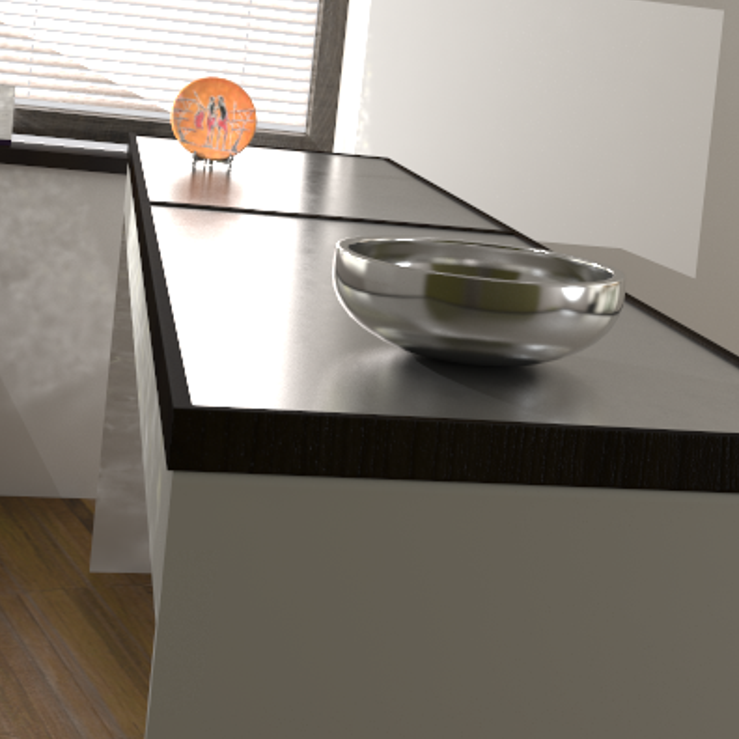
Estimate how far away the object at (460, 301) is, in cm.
177.3
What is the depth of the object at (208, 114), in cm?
357.2
